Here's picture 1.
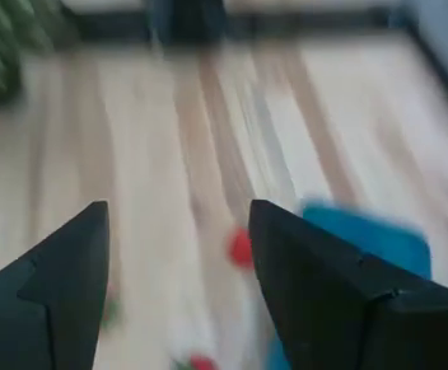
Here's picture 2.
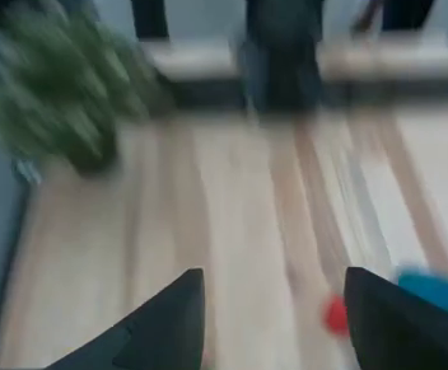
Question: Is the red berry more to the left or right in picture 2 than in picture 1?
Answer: right

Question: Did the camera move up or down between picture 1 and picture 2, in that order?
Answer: up

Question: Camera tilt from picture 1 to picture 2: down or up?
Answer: up

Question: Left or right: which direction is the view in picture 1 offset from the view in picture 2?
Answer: right

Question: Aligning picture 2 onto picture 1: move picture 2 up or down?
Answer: up

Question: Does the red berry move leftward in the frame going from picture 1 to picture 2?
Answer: no

